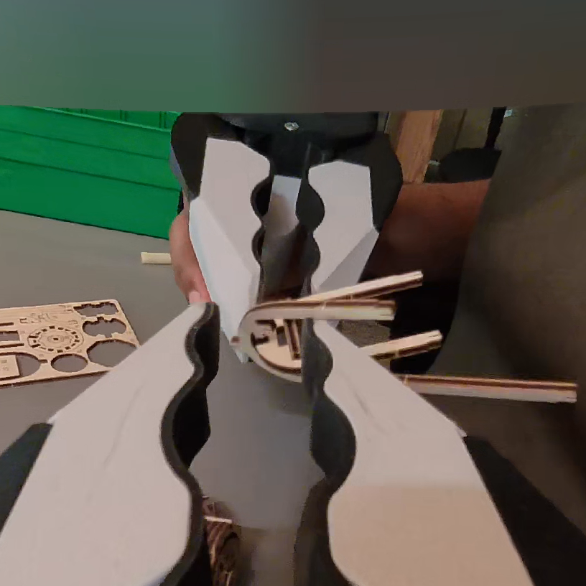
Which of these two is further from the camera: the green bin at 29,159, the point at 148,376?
green bin at 29,159
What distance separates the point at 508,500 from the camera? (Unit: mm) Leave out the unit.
80
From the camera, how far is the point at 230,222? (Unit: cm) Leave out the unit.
19.4
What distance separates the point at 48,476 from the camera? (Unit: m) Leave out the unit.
0.081
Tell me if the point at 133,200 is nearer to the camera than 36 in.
yes
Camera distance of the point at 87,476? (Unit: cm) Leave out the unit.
8.1
